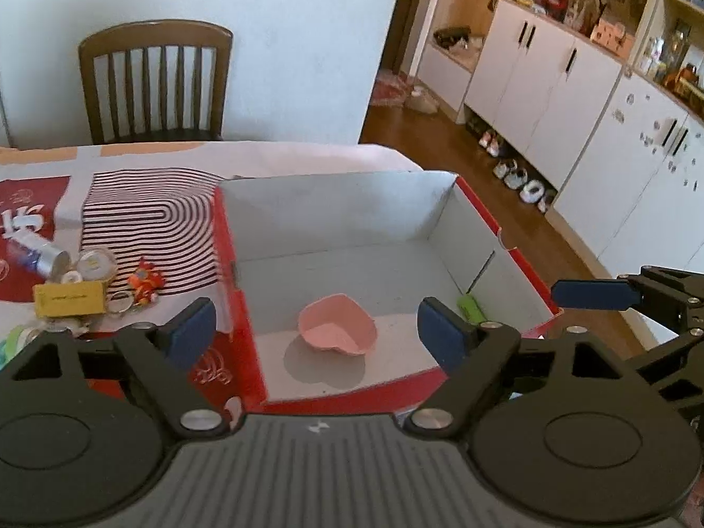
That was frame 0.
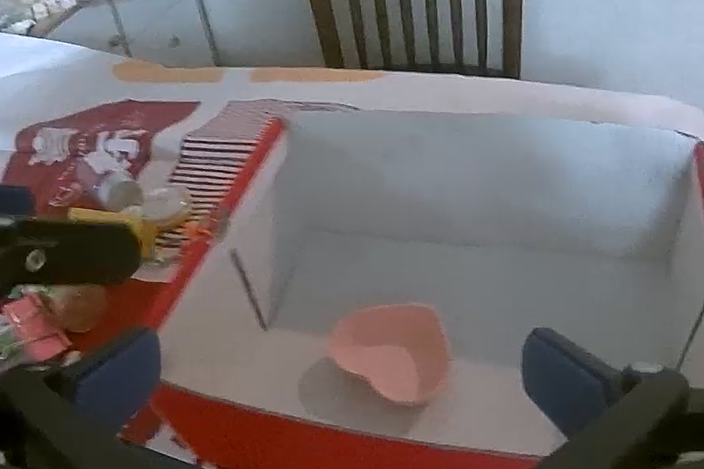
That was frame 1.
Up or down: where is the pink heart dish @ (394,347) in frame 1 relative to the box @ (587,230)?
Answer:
Down
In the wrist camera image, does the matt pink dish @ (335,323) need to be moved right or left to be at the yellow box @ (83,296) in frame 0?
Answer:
Left
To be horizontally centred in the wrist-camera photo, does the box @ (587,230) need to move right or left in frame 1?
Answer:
Left
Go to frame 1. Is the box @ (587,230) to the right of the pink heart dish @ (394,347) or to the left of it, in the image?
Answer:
Right
